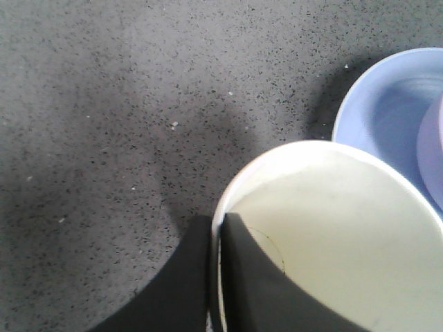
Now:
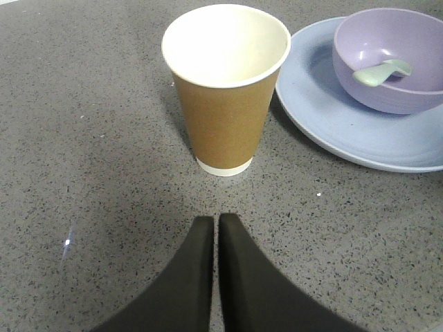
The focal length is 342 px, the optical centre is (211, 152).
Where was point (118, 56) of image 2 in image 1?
[88, 63]
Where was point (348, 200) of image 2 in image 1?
out of view
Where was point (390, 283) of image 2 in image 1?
out of view
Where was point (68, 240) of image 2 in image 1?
out of view
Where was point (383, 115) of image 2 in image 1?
out of view
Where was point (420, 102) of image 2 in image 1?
out of view
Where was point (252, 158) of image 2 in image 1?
hidden
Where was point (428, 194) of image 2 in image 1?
out of view
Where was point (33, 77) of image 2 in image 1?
out of view
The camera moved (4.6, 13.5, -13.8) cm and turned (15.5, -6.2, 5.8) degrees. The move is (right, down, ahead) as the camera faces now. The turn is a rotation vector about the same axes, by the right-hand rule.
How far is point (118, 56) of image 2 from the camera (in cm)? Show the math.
In image 1: (88, 63)
Lens distortion: small
With the camera's turn undone = (88, 63) rotated by (-15.5, 6.2, -5.8) degrees = (128, 169)
Disparity in y = 169 − 56 = 113 px
Pixels from centre = 169 − 152 = 17 px
Depth = (focal length × move down − pixels from centre × move ahead) / disparity = (342 × 13.5 − 17 × (-13.8)) / 113 = (4617 − (-234.6)) / 113 = 4851.6 / 113 = 42.9 cm
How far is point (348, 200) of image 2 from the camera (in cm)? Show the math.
In image 1: out of view, so can't triangulate
Depth ≈ 30.0 cm
